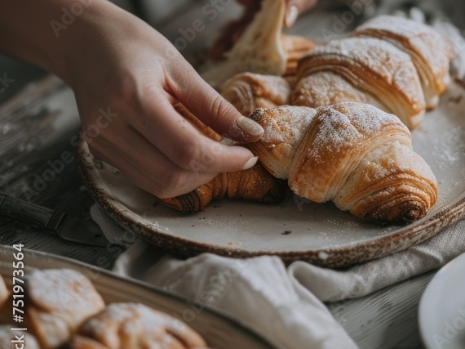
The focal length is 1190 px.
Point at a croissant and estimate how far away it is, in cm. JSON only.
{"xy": [347, 159], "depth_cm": 76.0}
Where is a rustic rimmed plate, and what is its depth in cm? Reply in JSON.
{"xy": [305, 220], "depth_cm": 77.2}
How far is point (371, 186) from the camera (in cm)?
75.6
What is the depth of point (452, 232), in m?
0.779
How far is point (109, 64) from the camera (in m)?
0.760
